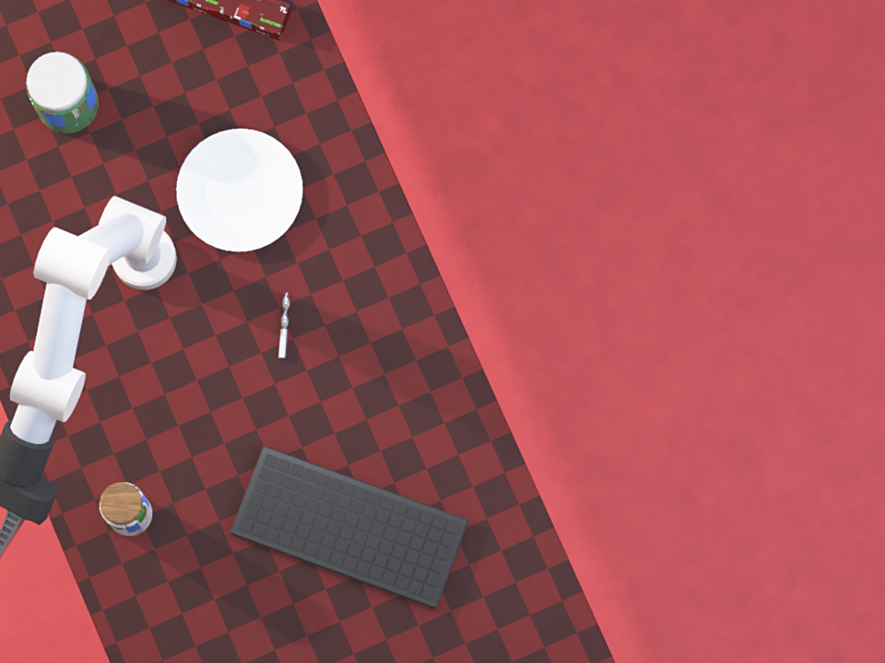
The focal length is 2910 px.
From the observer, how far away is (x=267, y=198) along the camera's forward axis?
13.384 ft

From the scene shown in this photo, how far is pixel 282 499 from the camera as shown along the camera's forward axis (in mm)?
3990

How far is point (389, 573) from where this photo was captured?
13.030ft

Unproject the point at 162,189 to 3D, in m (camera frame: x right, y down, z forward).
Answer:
(-0.392, -0.200, 4.086)

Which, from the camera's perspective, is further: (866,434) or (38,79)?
(866,434)

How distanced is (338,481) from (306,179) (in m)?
0.433

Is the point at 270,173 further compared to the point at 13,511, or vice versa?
the point at 270,173

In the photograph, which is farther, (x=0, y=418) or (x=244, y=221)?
(x=0, y=418)

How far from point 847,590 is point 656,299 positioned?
1.868ft

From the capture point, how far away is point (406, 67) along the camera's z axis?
4.888m

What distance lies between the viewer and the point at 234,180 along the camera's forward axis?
4.084m

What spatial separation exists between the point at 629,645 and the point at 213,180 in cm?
114.2

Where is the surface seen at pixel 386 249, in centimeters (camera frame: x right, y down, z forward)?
(-7.8, -11.5, 407.1)

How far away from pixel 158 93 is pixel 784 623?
4.568 ft

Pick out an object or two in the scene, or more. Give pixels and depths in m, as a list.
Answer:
- keyboard (349, 527): 3.986 m
- jar (125, 508): 3.878 m

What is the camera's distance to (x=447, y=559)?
397.8cm

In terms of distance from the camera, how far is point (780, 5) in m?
4.909

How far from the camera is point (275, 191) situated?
4.081 m
